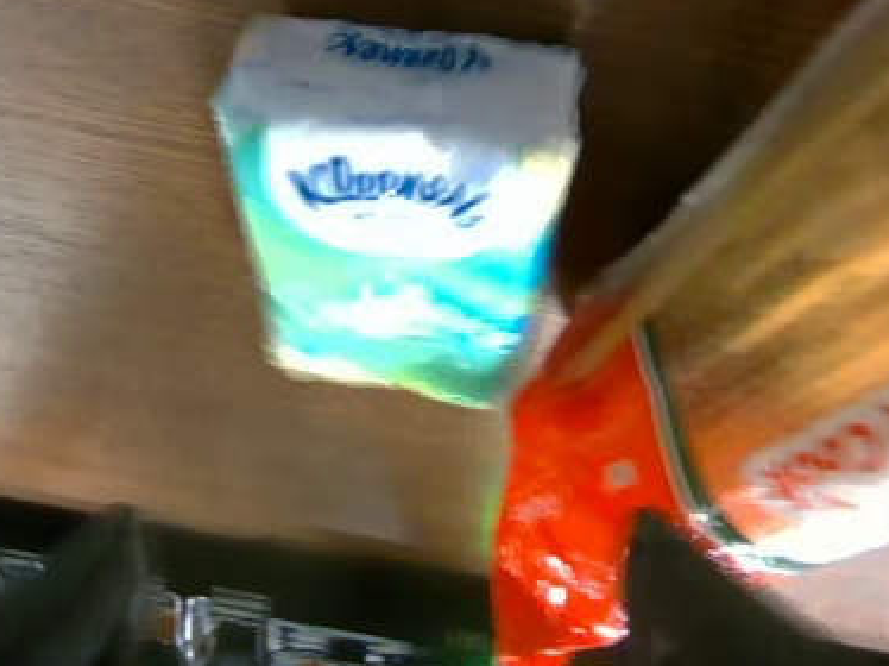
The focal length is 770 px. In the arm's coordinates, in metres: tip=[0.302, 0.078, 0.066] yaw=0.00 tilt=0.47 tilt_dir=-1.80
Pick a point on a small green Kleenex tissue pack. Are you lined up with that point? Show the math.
Small green Kleenex tissue pack: at (398, 208)
Spot straight below the gripper: (413, 257)
Offset right in the picture ≈ -0.002 m
Offset up in the picture ≈ 0.010 m
Picture right, in the arm's axes = (cos(yaw), sin(yaw)) = (cos(0.00), sin(0.00)) = (1.000, 0.000)
Picture up, in the arm's axes = (-sin(yaw), cos(yaw)) = (0.000, 1.000)
Move = offset right × picture right + offset up × picture up = -0.002 × (1.000, 0.000) + 0.010 × (0.000, 1.000) = (-0.002, 0.010) m
New position = tip + move = (0.302, 0.078) + (-0.002, 0.010) = (0.300, 0.088) m
Length of the move = √((-0.002)² + 0.010²) = 0.010 m
Lined up (within 0.02 m)? 0.010 < 0.02, so yes
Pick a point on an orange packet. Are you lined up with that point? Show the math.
Orange packet: at (859, 362)
Spot straight below the gripper: (413, 257)
Offset right in the picture ≈ 0.058 m
Offset up in the picture ≈ 0.014 m, after correcting for the viewing angle (in raw pixels, the point is below the landing spot)
Picture right, in the arm's axes = (cos(yaw), sin(yaw)) = (cos(0.00), sin(0.00)) = (1.000, 0.000)
Picture up, in the arm's axes = (-sin(yaw), cos(yaw)) = (0.000, 1.000)
Move = offset right × picture right + offset up × picture up = 0.058 × (1.000, 0.000) + 0.014 × (0.000, 1.000) = (0.058, 0.014) m
New position = tip + move = (0.302, 0.078) + (0.058, 0.014) = (0.360, 0.092) m
Length of the move = √(0.058² + 0.014²) = 0.060 m
Lined up (within 0.02 m)? 0.060 ≥ 0.02, so no
